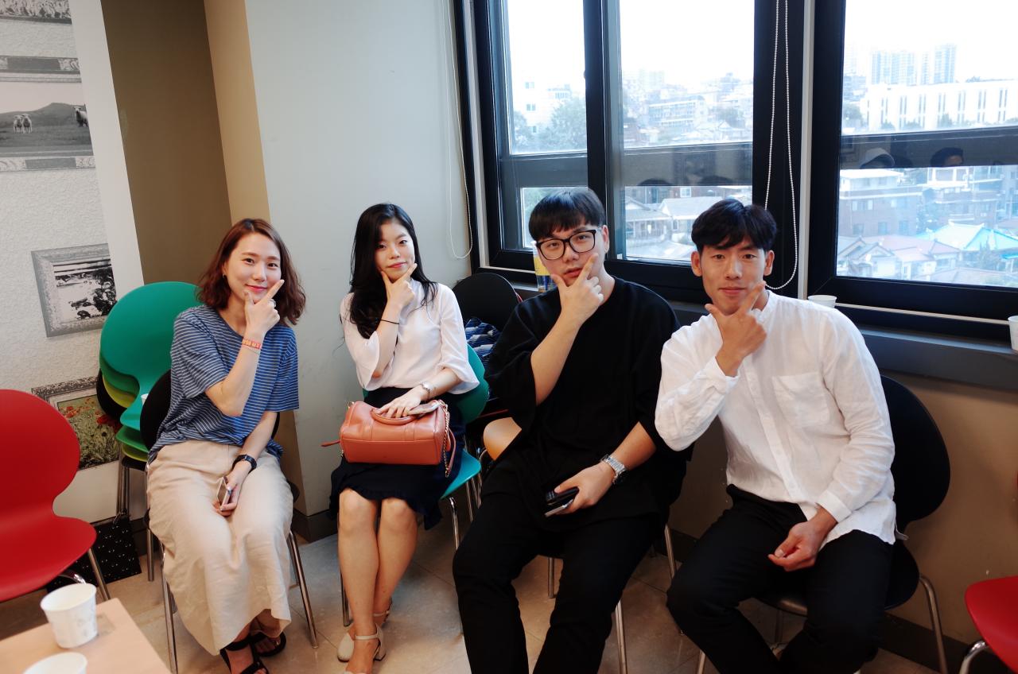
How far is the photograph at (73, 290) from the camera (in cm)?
274.0
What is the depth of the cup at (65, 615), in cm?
117.2
